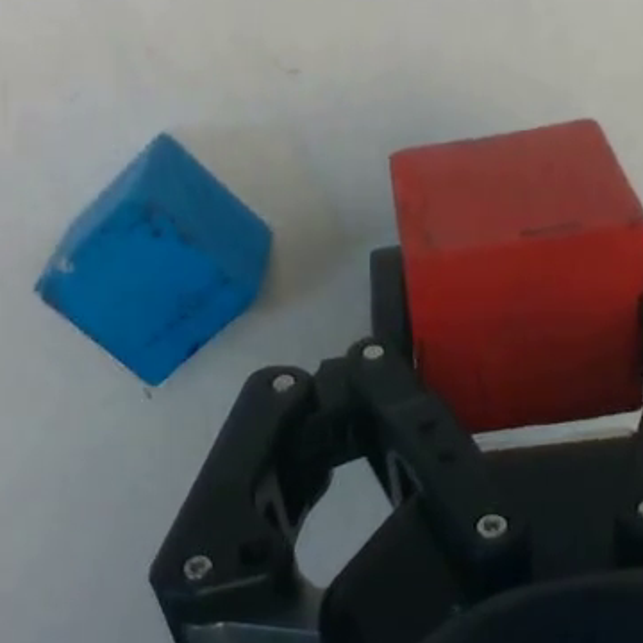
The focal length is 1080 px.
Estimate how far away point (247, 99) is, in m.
0.352
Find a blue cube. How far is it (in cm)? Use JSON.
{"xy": [154, 258], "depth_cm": 33.0}
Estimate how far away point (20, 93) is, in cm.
35.3
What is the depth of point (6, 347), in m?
0.407
